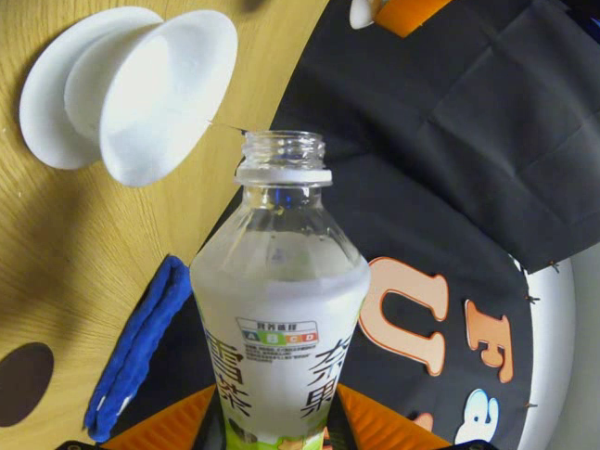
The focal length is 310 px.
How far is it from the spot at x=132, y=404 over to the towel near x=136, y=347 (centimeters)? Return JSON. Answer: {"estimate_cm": 15.8}
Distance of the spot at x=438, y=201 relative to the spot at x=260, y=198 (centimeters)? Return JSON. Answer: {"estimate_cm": 97.6}
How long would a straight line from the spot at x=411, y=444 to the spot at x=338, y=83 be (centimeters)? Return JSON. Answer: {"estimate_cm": 89.1}
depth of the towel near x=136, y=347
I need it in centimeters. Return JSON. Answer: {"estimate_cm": 35.1}
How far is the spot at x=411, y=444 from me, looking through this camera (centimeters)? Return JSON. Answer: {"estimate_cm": 6.8}
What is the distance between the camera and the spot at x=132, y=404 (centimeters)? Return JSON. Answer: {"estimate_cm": 36.6}
